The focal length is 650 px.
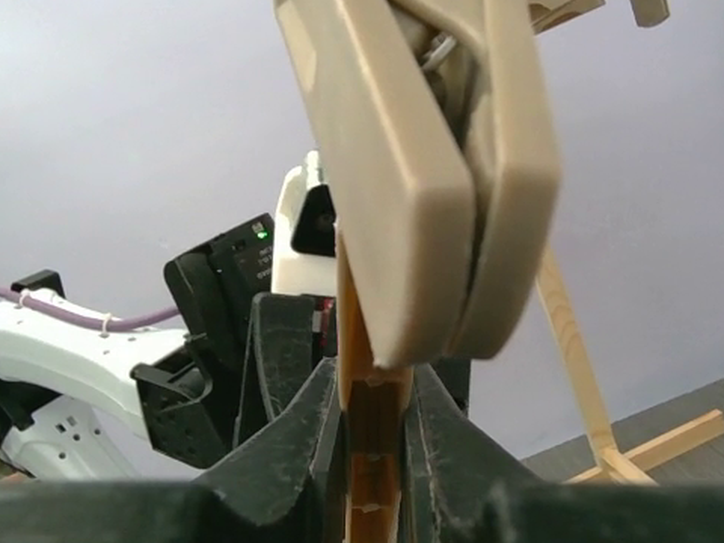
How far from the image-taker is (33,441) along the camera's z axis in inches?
20.47

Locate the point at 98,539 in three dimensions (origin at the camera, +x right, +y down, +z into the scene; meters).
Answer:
(-0.013, 0.013, 0.032)

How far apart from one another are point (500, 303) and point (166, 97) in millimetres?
763

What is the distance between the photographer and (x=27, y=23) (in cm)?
74.8

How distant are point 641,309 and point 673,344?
66 millimetres

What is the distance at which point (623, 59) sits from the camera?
2.529ft

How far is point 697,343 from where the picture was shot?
83.7 cm

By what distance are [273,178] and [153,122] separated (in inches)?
5.96

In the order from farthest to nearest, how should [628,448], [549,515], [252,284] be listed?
[628,448]
[252,284]
[549,515]

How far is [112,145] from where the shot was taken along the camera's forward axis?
2.536 ft

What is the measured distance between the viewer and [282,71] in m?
0.760

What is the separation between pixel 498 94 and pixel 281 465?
0.170 ft

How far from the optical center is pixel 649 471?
675 mm

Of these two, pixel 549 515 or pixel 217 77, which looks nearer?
pixel 549 515

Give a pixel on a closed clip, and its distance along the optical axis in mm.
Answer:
(426, 150), 63 mm

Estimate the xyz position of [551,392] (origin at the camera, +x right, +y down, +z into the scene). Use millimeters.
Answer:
(250, 160, 846)

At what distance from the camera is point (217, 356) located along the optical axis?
0.367 metres

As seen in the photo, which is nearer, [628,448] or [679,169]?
[628,448]
